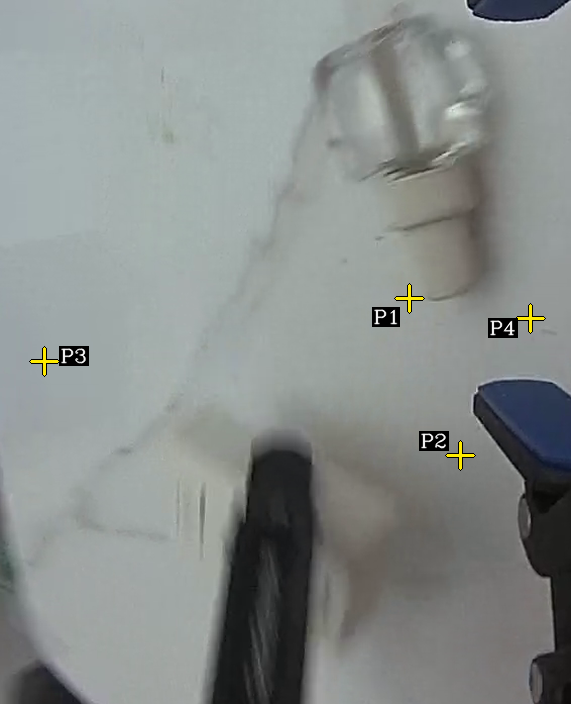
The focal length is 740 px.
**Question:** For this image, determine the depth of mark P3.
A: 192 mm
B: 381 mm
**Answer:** B

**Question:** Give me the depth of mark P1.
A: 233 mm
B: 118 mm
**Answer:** A

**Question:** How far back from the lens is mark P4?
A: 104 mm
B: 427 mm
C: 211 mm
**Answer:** C

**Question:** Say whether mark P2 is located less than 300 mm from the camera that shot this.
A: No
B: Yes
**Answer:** B

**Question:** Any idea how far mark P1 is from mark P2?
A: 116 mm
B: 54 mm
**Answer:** B

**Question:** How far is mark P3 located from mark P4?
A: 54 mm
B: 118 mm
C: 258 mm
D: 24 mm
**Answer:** C

